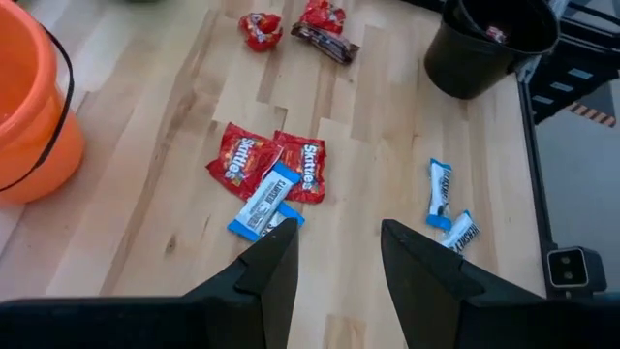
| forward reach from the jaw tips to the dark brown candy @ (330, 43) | 0.387 metres |
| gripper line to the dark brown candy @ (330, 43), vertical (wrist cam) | up: 0.083 metres |
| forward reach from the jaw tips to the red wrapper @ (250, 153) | 0.248 metres |
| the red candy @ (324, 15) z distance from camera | 0.455 metres |
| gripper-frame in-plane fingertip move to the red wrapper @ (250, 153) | left: 0.082 metres, down: 0.041 metres |
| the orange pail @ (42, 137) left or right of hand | left |
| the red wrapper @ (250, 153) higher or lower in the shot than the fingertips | higher |
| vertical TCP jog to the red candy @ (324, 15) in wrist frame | up: 0.121 metres |
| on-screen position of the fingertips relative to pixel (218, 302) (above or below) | above |
